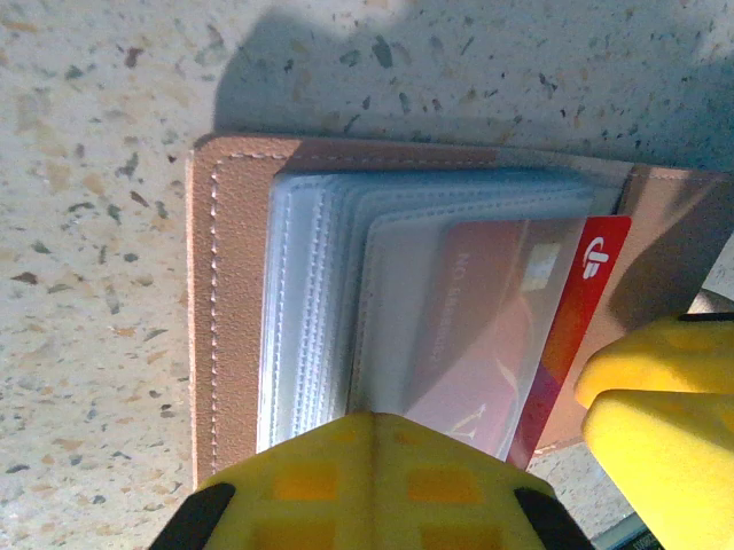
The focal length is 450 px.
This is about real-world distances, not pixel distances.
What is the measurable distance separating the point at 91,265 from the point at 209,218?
1.9 centimetres

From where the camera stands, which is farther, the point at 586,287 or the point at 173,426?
the point at 586,287

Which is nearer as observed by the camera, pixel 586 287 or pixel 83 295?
pixel 83 295

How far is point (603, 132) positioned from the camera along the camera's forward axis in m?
0.11

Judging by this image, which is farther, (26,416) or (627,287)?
(627,287)

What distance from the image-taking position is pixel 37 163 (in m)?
0.06

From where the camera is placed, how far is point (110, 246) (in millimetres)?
66

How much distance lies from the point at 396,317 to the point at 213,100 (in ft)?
0.15

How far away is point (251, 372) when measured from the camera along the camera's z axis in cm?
8.4

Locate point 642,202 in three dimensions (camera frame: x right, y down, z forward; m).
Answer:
(0.072, -0.019, 0.115)

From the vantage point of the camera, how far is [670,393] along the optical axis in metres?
0.10

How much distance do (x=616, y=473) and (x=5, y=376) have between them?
124 millimetres

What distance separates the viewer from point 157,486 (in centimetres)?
9.2

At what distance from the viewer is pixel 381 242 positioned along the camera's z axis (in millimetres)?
73

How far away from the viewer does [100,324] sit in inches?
2.79

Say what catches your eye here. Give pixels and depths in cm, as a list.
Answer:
- card [579,304]: 11.0 cm

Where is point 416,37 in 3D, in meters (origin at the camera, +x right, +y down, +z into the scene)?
(0.008, -0.040, 0.074)

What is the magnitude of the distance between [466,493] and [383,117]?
0.06 metres
